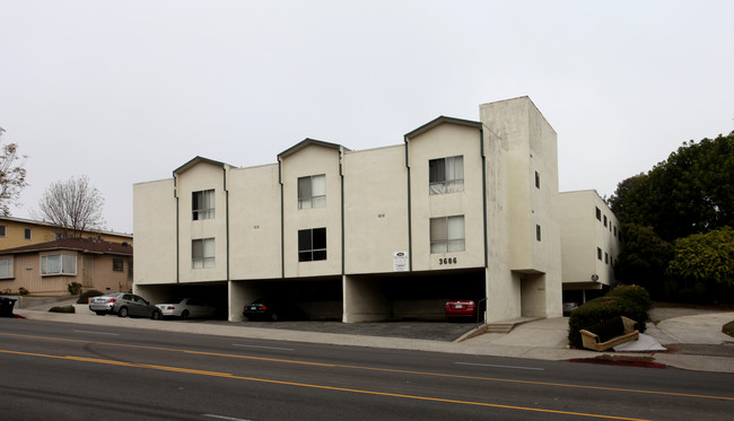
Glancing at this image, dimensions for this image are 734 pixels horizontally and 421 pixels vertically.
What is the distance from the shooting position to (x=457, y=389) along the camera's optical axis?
41.8ft

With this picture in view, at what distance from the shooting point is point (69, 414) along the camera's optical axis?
31.4 ft

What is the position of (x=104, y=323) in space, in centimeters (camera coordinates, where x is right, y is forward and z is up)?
(-1177, 3006, -506)

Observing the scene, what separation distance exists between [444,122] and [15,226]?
3996cm

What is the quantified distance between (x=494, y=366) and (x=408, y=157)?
1699 cm

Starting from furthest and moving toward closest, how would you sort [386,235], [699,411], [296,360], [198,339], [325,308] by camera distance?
[325,308] → [386,235] → [198,339] → [296,360] → [699,411]

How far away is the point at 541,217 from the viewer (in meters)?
37.7

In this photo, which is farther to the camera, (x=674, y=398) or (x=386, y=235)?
(x=386, y=235)

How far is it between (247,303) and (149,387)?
27544 mm

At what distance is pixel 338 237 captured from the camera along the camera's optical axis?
35.1m

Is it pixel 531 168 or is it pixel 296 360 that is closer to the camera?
pixel 296 360

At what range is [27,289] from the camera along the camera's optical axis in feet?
154

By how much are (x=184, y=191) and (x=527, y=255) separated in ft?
66.6

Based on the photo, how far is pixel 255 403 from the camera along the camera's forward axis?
10.7 meters

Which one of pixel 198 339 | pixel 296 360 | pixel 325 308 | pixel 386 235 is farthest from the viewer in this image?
pixel 325 308

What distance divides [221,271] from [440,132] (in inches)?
588

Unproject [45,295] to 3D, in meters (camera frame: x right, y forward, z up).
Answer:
(-21.95, 45.81, -5.79)

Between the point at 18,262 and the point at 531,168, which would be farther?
the point at 18,262

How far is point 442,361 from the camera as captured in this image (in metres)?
18.5

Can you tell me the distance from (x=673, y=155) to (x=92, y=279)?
162 feet

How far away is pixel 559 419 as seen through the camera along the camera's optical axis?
10.1m

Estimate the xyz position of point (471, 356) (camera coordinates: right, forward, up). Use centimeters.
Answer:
(339, 2175, -472)

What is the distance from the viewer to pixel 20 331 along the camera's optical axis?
74.4ft
